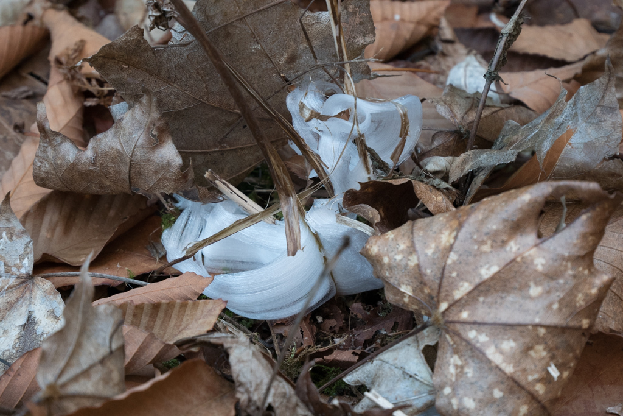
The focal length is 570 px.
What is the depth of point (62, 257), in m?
0.27
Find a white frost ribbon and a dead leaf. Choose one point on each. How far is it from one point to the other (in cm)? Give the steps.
White frost ribbon: at (268, 259), depth ≈ 25.9 cm
Dead leaf: at (113, 156), depth ≈ 26.1 cm
Difference in the image plane ≈ 8.5 cm
Depth difference = 26.1 − 25.9 = 0.2 cm
Distance = √(difference in the image plane² + depth difference²) = √(8.5² + 0.2²) = 8.5 cm
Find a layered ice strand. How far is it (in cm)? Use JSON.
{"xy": [342, 129], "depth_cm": 25.2}
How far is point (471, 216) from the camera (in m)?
0.21
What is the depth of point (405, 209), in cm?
25.5
